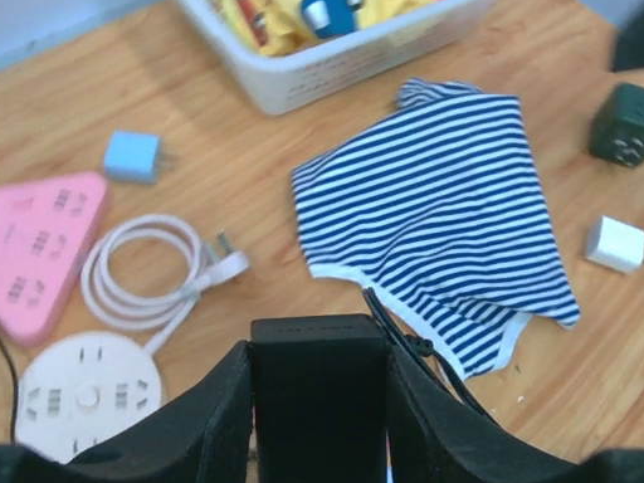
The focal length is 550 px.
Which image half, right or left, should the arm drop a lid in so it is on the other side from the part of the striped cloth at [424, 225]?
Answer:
left
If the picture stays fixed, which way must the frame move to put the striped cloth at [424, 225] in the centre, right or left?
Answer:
right
